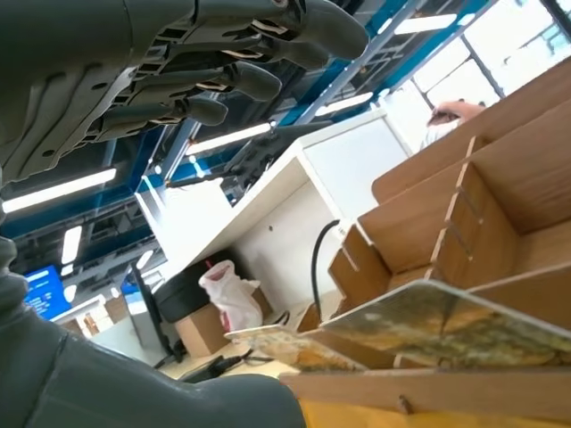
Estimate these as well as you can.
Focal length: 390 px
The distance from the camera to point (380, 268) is 25.5 centimetres.
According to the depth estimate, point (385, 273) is 25.6 centimetres from the camera.
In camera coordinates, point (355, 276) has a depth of 24.5 centimetres.
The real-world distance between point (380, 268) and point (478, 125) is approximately 10.5 centimetres.
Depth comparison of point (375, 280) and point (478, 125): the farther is point (375, 280).
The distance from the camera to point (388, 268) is 25.7 centimetres.
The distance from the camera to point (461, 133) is 21.2 centimetres.
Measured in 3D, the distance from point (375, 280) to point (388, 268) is 1.4 centimetres.
